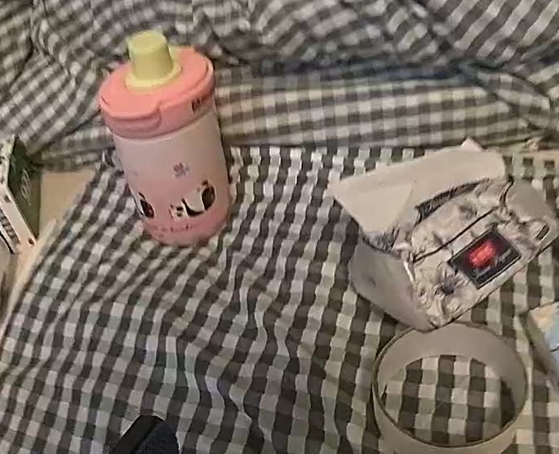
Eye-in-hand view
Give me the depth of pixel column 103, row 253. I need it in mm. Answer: Roughly 401 millimeters.
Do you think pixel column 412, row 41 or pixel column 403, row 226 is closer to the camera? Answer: Pixel column 403, row 226 is nearer.
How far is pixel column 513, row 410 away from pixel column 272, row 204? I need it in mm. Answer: I'd say 247 millimeters.
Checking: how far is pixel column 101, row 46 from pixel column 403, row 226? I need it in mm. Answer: Somewhere around 350 millimeters.
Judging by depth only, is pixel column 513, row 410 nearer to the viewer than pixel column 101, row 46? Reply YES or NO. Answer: YES
